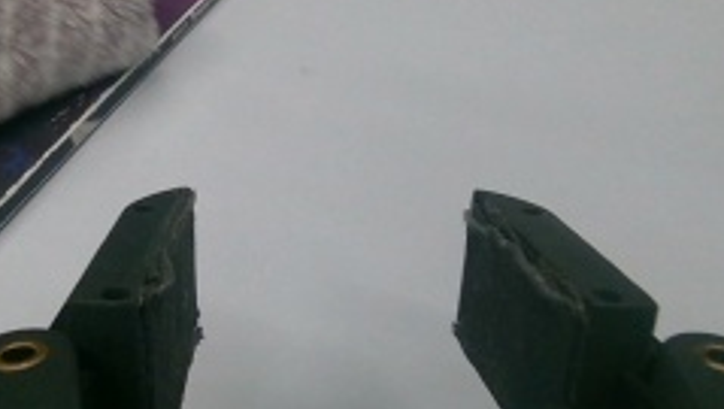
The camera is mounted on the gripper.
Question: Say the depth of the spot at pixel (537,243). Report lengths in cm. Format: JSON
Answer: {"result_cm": 8.8}

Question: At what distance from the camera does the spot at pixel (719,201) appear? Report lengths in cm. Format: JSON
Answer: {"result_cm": 19.6}

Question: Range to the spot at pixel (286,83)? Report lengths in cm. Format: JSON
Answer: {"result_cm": 22.8}

